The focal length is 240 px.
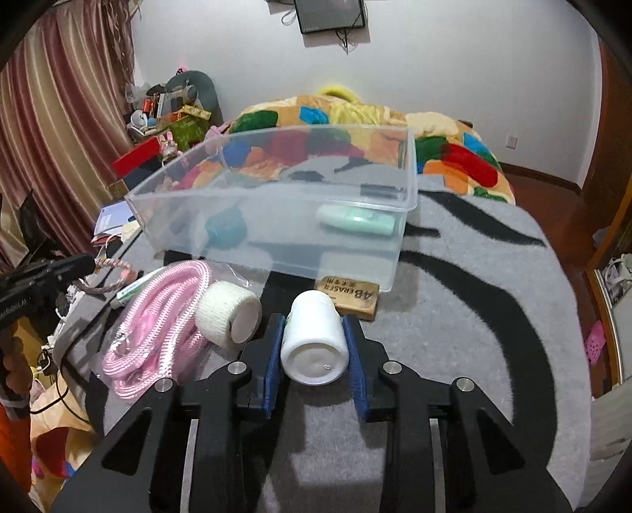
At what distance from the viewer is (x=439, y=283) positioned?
15.8 cm

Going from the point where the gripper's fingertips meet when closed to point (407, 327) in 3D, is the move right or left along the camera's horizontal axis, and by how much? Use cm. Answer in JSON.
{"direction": "right", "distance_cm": 5.9}

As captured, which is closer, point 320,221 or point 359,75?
point 320,221

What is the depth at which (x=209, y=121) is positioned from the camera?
4.811ft

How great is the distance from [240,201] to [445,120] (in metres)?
0.774

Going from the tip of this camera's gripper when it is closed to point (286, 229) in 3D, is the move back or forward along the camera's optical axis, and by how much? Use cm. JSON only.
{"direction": "forward", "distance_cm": 2.2}

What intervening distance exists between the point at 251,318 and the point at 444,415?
11.5 cm

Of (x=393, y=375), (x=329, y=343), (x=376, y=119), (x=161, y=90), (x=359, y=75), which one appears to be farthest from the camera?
(x=161, y=90)

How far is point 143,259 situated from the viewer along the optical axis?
0.774 feet

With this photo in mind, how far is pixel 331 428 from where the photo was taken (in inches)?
4.07

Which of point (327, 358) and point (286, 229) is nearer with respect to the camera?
point (327, 358)

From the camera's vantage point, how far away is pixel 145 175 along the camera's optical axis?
0.992 meters

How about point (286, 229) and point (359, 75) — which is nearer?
point (286, 229)

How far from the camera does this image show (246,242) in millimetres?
176

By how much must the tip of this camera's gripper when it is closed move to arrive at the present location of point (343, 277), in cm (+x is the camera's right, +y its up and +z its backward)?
(2.2, 2.6, -3.7)

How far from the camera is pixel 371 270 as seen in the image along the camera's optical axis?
152 mm

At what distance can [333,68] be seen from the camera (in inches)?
47.07

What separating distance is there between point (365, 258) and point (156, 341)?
14.5 centimetres

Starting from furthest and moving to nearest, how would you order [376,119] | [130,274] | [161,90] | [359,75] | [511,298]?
[161,90]
[359,75]
[376,119]
[130,274]
[511,298]

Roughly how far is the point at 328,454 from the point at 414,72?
1.741m

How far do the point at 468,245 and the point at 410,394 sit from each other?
166mm

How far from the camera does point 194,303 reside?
0.483 feet

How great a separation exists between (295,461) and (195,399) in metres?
0.069

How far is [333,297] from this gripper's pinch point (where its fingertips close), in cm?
3.1

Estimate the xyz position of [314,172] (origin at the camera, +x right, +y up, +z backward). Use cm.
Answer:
(0.5, 10.7, -27.8)

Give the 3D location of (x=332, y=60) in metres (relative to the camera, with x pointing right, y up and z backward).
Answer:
(0.145, 1.287, -1.155)

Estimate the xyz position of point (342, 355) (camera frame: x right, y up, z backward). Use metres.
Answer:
(0.013, -0.038, -0.094)
